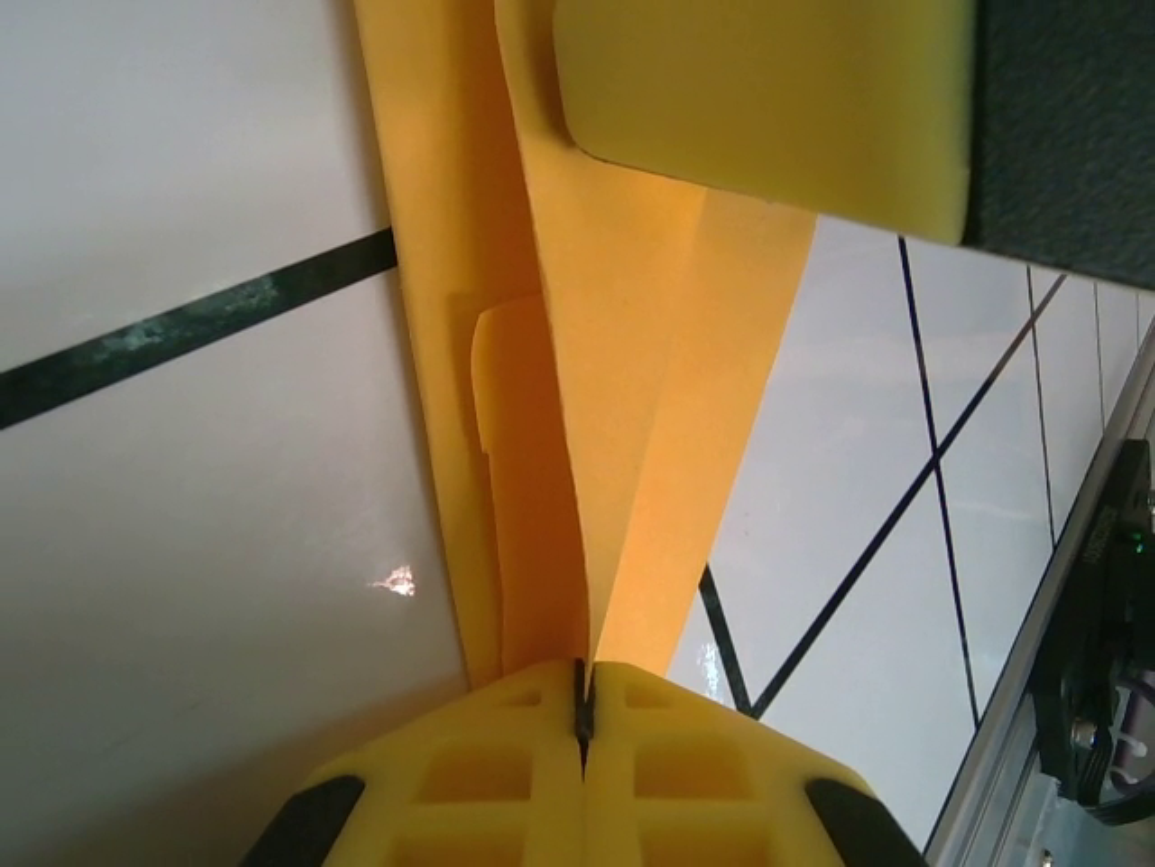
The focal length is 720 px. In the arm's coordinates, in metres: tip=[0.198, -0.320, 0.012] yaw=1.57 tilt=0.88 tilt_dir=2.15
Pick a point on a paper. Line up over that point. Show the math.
Paper: at (542, 452)
Spot straight below the gripper: (555, 686)
Error right in the image ≈ -0.009 m
Error up in the image ≈ 0.033 m
Image right, in the arm's axes = (cos(yaw), sin(yaw)) = (cos(1.57), sin(1.57)) = (0.001, 1.000)
Image up, in the arm's axes = (-sin(yaw), cos(yaw)) = (-1.000, 0.001)
Move = error right · image right + error up · image up = -0.009 · (0.001, 1.000) + 0.033 · (-1.000, 0.001) = (-0.033, -0.009) m
New position = tip + move = (0.198, -0.320) + (-0.033, -0.009) = (0.165, -0.329) m
Length of the move = √((-0.033)² + (-0.009)²) = 0.034 m
Lined up before moving (within 0.02 m)? 0.034 ≥ 0.02, so no
